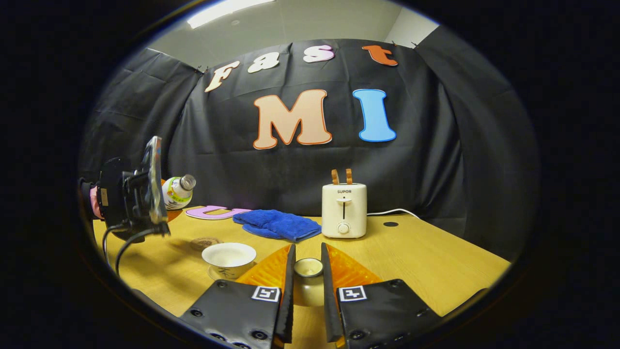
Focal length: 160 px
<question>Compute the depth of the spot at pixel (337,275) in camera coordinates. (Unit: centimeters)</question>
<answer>Around 8.6 centimetres</answer>
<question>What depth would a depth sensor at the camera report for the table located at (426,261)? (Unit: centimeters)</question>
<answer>Around 20.4 centimetres</answer>
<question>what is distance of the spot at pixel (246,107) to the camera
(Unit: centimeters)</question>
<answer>Around 75.2 centimetres</answer>
